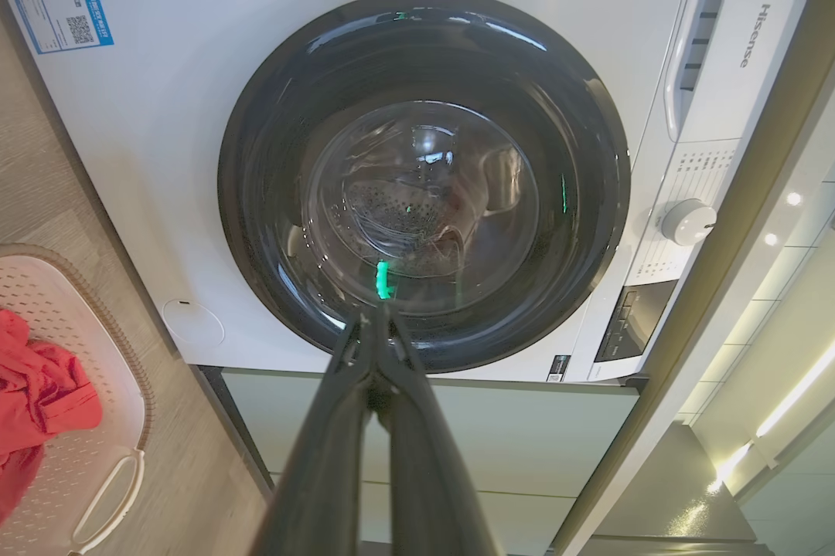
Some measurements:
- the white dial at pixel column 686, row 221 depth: 16.0 inches.
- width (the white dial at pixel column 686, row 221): 1.9 inches.
